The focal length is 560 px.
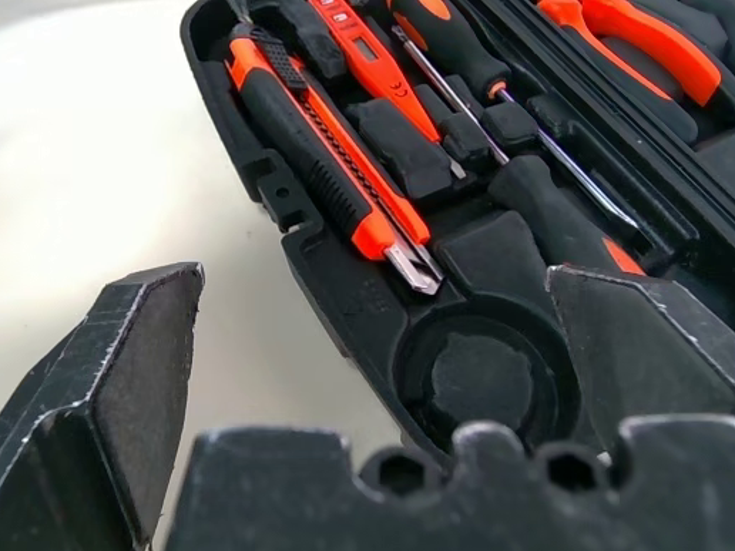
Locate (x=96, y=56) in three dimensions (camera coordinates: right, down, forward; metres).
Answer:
(-0.140, -0.114, 0.281)

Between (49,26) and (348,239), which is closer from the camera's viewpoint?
(348,239)

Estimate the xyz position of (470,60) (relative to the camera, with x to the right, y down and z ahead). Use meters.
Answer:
(0.046, -0.096, 0.251)

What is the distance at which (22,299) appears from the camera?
0.695 ft

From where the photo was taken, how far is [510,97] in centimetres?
24.6

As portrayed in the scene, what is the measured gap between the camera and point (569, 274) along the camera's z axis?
0.320 ft

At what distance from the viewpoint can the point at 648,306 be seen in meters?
0.075

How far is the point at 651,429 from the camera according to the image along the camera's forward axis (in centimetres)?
5.9

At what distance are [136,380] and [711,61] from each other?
0.277 m

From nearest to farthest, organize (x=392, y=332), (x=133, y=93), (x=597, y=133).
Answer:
(x=392, y=332)
(x=597, y=133)
(x=133, y=93)

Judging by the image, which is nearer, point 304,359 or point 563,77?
point 304,359

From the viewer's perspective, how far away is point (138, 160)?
0.816ft

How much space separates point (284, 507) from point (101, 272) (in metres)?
0.197

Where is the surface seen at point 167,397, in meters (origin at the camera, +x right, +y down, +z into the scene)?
(-0.029, 0.017, 0.079)

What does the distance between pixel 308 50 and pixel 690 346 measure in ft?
0.730

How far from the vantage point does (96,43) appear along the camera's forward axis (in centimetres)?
28.6

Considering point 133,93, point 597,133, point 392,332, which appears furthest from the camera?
point 133,93

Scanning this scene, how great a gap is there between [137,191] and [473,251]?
14.6 centimetres

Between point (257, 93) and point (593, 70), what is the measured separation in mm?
143

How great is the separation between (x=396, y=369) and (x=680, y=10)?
0.228 metres

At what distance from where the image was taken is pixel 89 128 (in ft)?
0.841

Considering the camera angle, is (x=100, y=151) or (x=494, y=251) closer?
(x=494, y=251)

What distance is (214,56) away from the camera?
0.833 feet
